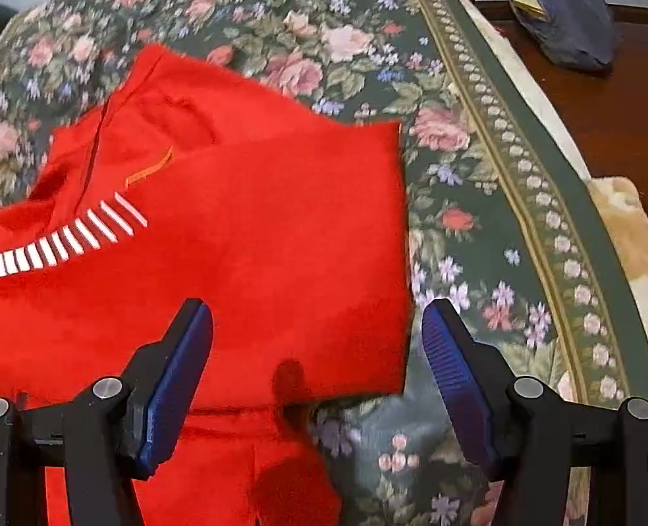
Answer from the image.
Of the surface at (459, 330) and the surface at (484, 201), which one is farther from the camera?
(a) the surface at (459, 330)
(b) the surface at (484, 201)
b
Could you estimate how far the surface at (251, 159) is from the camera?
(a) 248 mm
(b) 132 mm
a
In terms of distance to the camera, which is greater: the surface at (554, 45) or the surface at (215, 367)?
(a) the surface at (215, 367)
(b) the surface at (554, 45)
b
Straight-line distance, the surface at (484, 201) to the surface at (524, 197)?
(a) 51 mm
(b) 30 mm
b
